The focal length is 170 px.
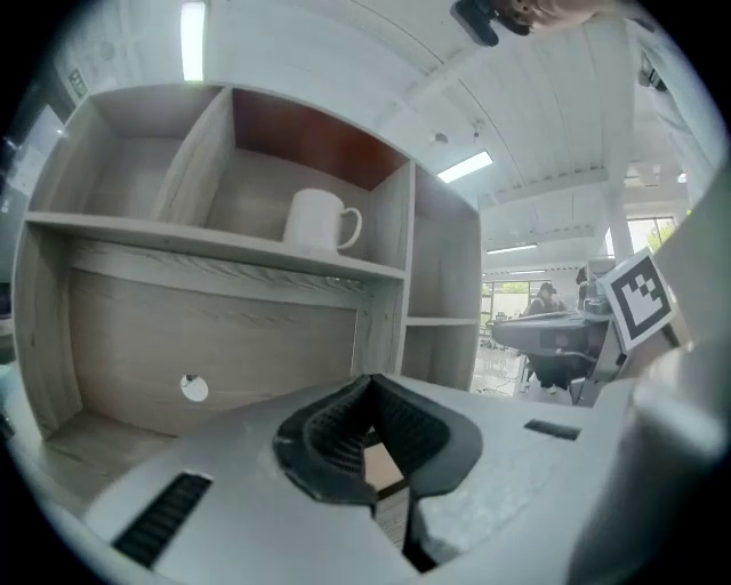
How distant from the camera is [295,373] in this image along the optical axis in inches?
11.35

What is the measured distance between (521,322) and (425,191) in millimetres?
317

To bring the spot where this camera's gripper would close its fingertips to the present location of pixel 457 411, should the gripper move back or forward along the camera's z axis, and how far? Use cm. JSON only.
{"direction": "back", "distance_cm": 5.6}

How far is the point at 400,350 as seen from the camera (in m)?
0.239

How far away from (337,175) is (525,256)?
4717mm

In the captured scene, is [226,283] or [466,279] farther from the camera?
[466,279]

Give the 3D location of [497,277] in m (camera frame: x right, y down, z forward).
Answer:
(3.320, -0.360, 3.746)

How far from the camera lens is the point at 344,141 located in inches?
9.02

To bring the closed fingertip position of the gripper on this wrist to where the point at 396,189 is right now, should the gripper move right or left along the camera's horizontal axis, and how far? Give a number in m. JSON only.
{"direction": "right", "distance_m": 0.047}

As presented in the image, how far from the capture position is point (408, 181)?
0.258m

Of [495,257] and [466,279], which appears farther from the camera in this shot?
[495,257]

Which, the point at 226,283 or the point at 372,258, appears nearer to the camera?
the point at 226,283

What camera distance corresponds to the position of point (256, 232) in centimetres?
25.4

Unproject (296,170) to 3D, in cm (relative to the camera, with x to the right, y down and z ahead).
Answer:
(-13.7, -23.6, 28.3)

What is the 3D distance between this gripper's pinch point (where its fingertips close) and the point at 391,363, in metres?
0.148

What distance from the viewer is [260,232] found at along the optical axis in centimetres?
25.8

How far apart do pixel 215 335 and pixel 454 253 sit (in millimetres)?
569

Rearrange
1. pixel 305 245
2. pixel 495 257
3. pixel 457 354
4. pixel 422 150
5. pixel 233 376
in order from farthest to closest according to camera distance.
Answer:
pixel 495 257, pixel 422 150, pixel 457 354, pixel 233 376, pixel 305 245

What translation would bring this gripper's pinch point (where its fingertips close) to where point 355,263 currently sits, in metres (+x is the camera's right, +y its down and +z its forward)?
(-0.021, -0.087, 0.094)

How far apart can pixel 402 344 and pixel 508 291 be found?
15.386 ft

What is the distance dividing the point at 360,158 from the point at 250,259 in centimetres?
25.4

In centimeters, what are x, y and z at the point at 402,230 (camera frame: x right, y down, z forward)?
(5.7, -9.6, 25.9)

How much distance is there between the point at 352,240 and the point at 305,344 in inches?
8.03

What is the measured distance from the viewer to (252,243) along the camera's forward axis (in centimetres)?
14.6

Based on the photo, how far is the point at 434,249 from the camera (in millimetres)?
479

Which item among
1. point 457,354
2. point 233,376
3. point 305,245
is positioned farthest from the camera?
point 457,354

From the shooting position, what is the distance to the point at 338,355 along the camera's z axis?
13.06 inches
